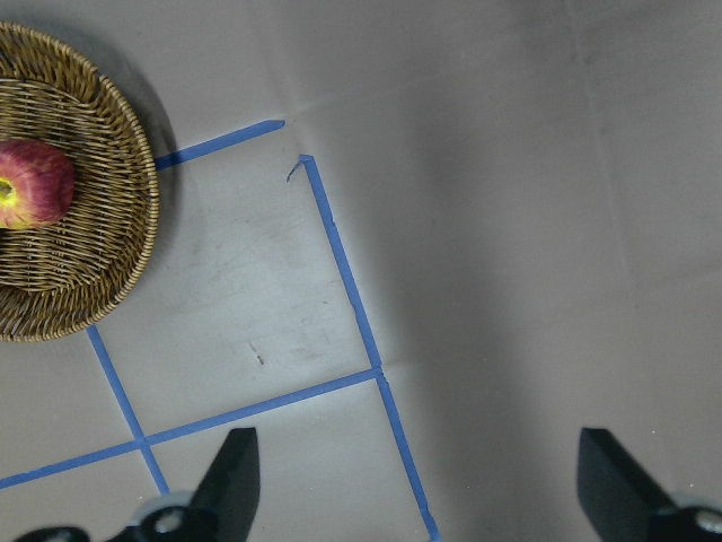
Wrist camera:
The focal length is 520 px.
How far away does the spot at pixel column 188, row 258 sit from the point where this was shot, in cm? 45.6 cm.
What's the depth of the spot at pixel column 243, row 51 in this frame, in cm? 42.4 cm.
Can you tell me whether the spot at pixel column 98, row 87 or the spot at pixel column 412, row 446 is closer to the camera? The spot at pixel column 98, row 87.
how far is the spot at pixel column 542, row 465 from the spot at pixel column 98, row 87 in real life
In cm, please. 50.9 cm.
